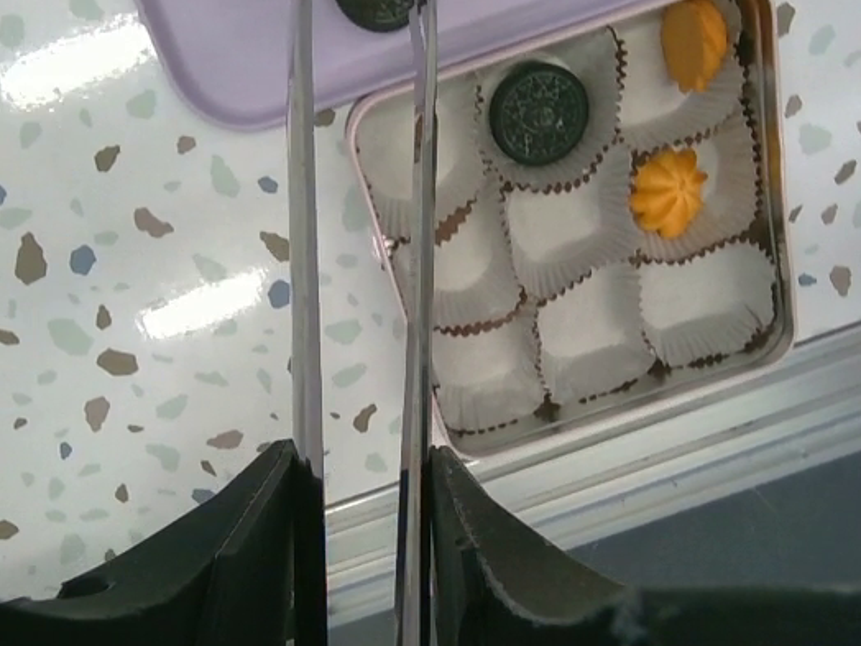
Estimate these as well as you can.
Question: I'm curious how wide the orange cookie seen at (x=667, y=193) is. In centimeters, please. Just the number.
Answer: 3.3

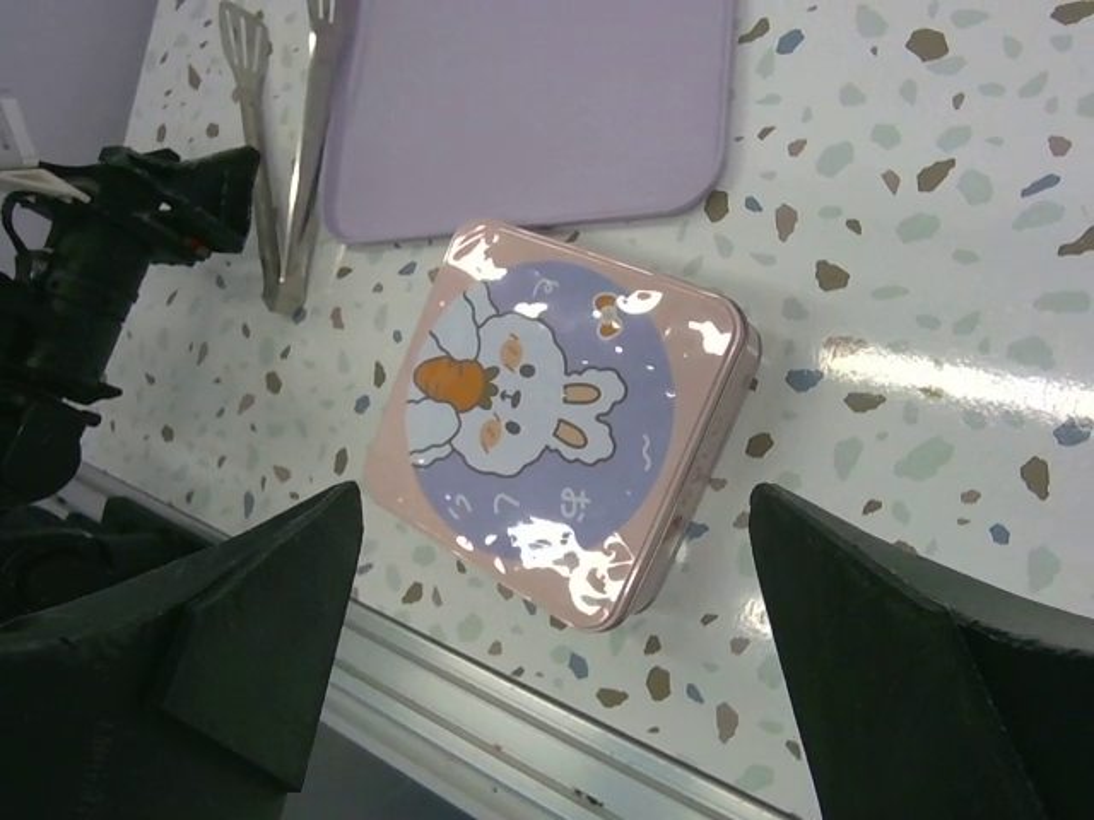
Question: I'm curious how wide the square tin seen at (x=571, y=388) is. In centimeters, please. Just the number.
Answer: 18.8

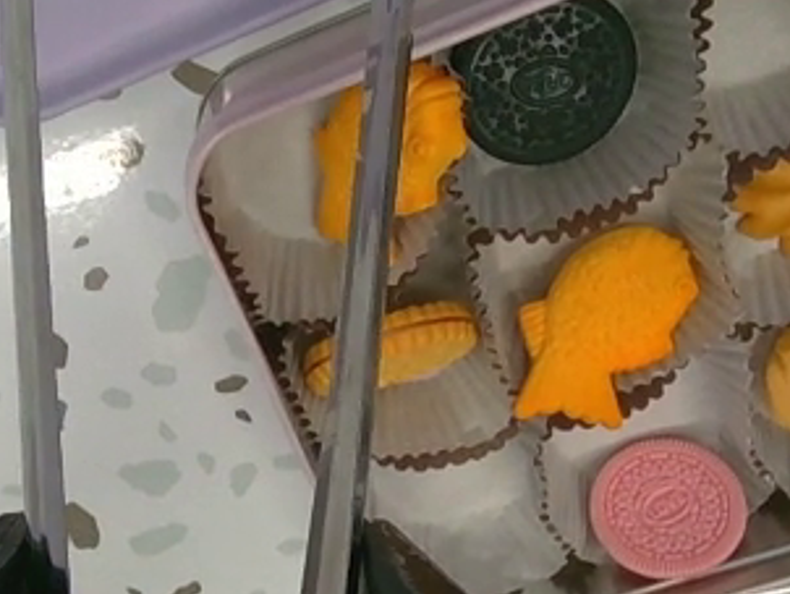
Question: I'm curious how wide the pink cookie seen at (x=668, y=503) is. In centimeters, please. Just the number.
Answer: 4.5

